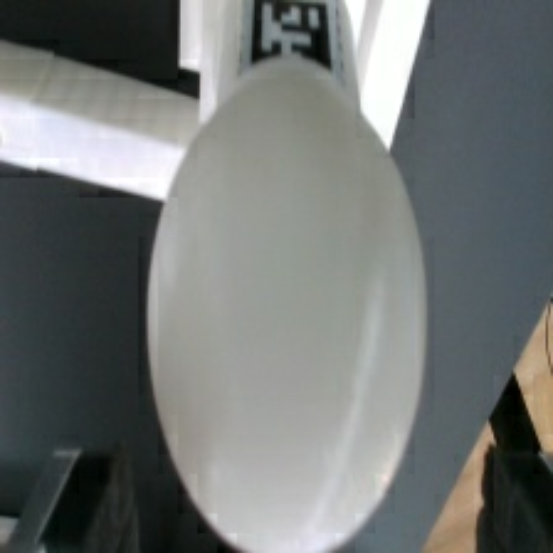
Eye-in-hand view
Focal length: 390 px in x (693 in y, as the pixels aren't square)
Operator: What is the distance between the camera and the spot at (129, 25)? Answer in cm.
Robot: 20 centimeters
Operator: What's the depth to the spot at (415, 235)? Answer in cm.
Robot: 8 centimeters
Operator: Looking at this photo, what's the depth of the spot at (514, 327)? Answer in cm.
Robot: 30 centimeters
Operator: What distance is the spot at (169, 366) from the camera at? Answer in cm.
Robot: 8 centimeters
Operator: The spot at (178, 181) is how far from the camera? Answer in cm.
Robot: 8 centimeters
